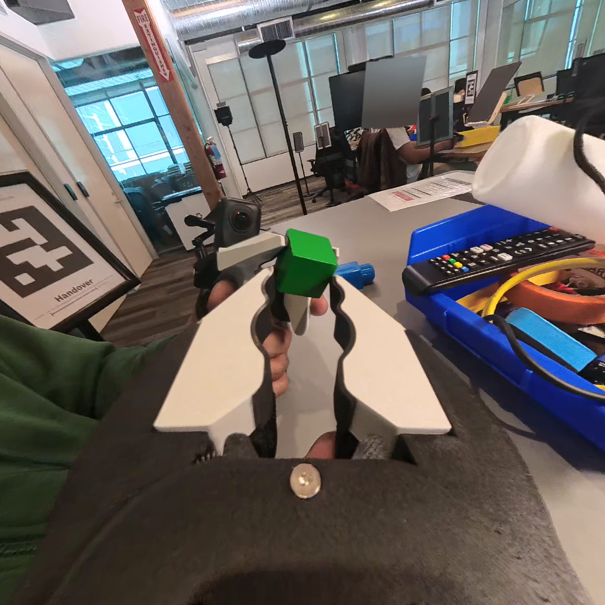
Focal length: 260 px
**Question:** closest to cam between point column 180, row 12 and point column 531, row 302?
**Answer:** point column 531, row 302

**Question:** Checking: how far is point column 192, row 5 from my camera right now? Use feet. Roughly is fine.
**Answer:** 12 ft

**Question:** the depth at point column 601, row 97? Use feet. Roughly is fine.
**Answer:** 9 ft

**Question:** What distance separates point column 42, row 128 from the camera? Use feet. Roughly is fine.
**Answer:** 8 ft

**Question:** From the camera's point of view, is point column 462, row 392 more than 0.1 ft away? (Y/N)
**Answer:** Y

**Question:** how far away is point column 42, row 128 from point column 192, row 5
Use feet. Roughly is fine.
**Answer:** 9 ft

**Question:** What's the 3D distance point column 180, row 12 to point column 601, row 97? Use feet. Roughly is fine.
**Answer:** 17 ft

